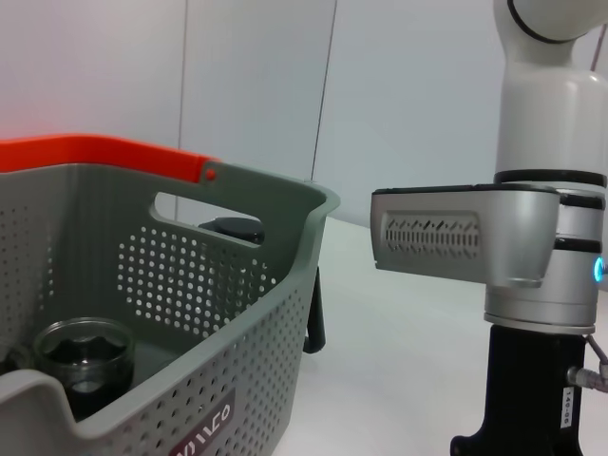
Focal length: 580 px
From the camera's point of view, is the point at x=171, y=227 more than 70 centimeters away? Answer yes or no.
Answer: no
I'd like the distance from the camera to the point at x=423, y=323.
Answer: 65.9 centimeters
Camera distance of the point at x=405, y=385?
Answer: 53.9 centimeters
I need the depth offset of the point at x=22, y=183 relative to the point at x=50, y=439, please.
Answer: 26.0 centimeters
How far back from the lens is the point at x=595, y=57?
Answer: 77.3 centimeters
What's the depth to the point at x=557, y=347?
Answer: 29.8 centimeters
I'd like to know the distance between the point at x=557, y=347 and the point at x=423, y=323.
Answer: 36.4 centimeters
